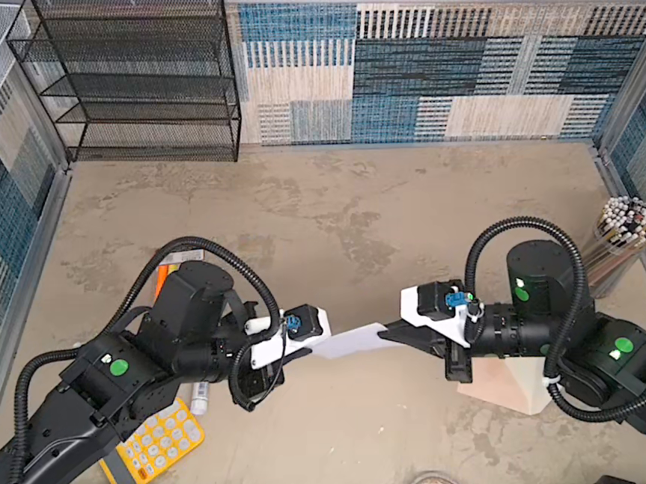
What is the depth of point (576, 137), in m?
1.26
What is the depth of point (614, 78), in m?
1.14
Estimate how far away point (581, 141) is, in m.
1.25
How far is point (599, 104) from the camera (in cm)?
119.1
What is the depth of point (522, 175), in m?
1.17
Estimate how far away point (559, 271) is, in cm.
52.7
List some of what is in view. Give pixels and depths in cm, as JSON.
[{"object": "black wire shelf rack", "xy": [120, 75], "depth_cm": 111.7}, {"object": "cup of pencils", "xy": [627, 224], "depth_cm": 86.2}]
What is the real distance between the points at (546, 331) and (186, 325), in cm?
35.8
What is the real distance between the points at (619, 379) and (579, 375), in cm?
3.3
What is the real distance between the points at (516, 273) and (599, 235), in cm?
43.9
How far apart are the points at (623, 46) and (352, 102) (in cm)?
52.6
